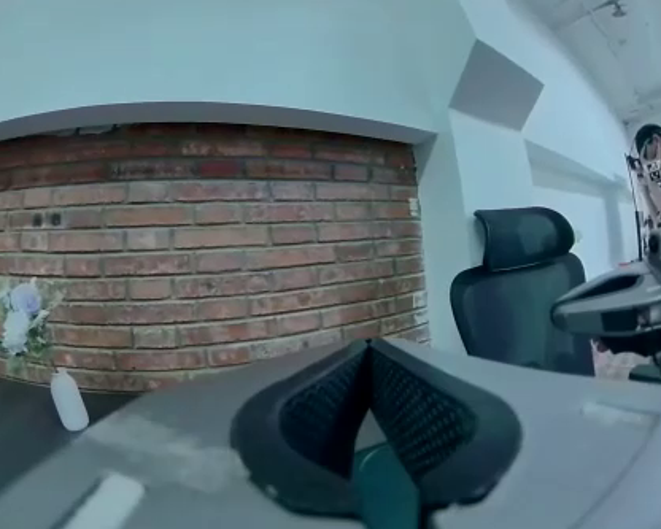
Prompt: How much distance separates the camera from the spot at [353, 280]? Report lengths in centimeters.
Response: 66.6

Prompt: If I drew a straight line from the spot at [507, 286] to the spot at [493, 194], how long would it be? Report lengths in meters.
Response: 0.276

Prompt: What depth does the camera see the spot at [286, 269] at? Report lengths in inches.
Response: 24.0

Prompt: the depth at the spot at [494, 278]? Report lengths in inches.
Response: 19.5

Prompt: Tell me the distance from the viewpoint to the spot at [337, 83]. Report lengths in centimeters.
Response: 47.7

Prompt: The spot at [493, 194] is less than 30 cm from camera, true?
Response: No.

